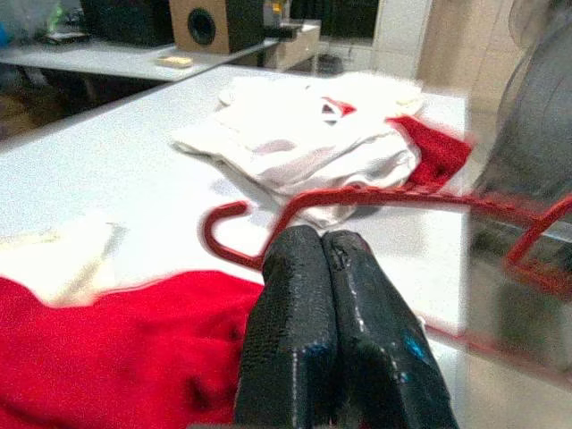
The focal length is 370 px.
[request] Which is the more distant of the point at (x=362, y=96) and the point at (x=53, y=267)?
[reply] My answer is the point at (x=362, y=96).
[request] Depth estimate for the point at (x=179, y=326), please. Give it in centimetres.
[reply] Around 23.9 cm.
[request] Work out how far the point at (x=313, y=158) is from the camera's viewpoint. Give it in centimetres.
[reply] It's 40.6 cm away.
[request] depth from camera for the point at (x=430, y=180)
Give it in centimetres.
[reply] 47.0 cm or so.
[request] How far is the point at (x=439, y=268) from where the picture was taken? Give it in centimetres.
[reply] The camera is 35.7 cm from the point at (x=439, y=268).
[request] Estimate the distance between the camera and the point at (x=278, y=96). Give it in centimetres.
[reply] I'd estimate 55.5 cm.
